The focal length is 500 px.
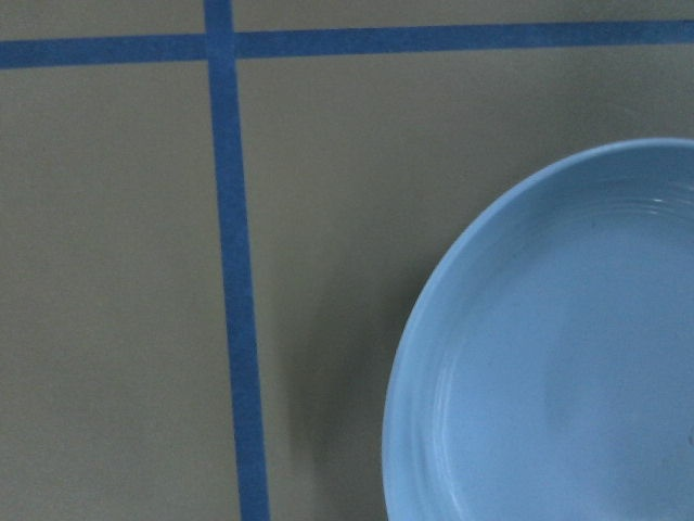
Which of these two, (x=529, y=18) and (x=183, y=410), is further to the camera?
(x=529, y=18)

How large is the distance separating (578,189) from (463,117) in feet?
0.163

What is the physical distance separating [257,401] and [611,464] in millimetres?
130

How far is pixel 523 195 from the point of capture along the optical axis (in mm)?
167

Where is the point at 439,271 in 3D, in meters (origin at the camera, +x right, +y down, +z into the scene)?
(0.030, 0.003, 0.163)

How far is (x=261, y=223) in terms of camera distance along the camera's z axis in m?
0.182

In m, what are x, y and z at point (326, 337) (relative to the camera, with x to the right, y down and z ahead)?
(-0.007, 0.027, 0.183)

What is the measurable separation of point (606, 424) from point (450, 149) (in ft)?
0.382

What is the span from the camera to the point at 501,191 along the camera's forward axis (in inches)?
7.58

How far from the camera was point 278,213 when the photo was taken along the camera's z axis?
7.20 inches

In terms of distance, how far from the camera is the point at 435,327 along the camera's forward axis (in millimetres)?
169

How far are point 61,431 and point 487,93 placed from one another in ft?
0.643

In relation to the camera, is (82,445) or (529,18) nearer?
(82,445)

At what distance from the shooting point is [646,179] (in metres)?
0.177

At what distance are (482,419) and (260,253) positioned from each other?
0.098m

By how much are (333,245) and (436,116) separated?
6.3 centimetres

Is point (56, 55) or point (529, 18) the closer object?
point (56, 55)

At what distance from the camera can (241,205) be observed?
0.595ft

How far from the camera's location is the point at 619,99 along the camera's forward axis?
200mm

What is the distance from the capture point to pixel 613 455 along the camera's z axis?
184 mm

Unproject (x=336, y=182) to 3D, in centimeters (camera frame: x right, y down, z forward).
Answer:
(-0.4, -3.0, 18.6)
